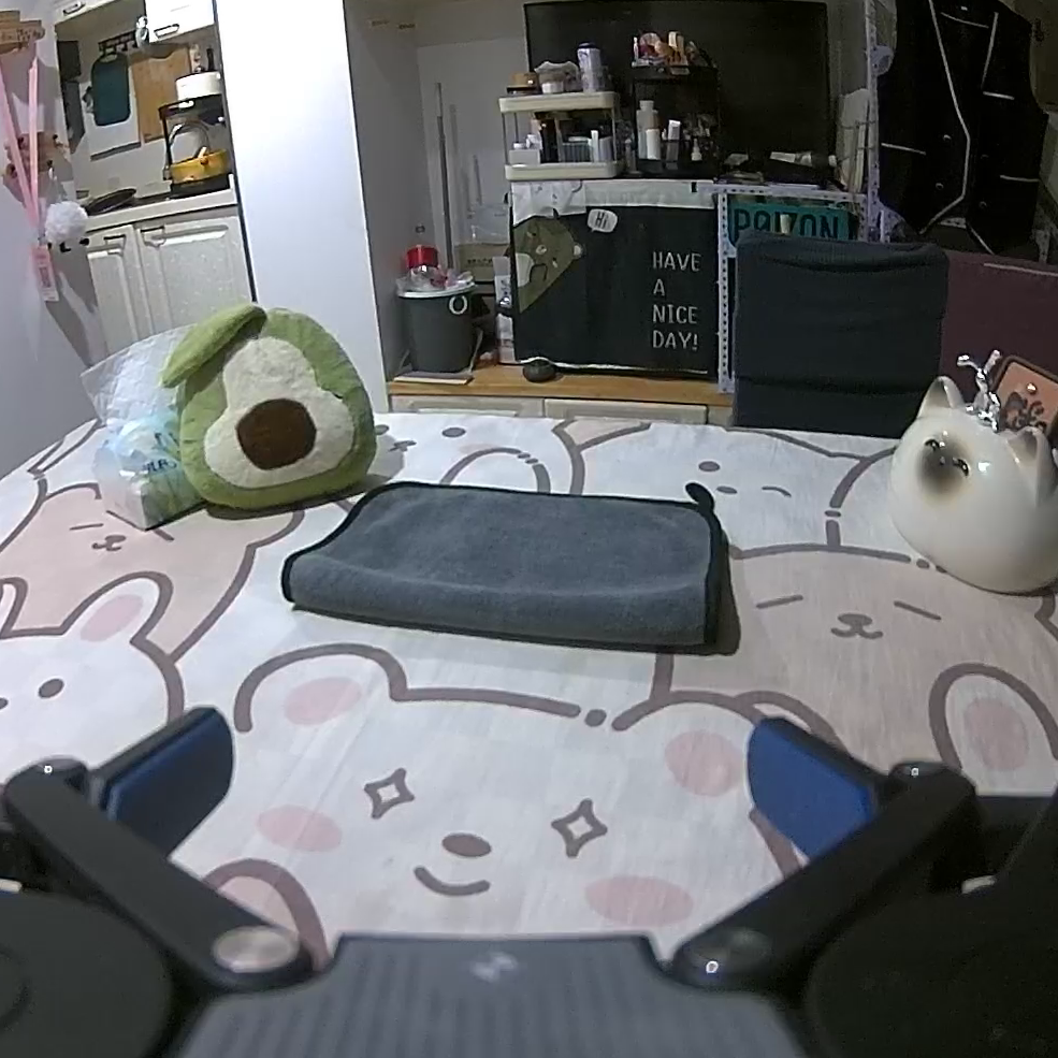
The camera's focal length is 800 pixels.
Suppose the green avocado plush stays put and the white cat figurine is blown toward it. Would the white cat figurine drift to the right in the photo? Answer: No
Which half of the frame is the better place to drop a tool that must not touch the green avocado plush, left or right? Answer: Right
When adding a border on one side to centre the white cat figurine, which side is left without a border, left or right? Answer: Left
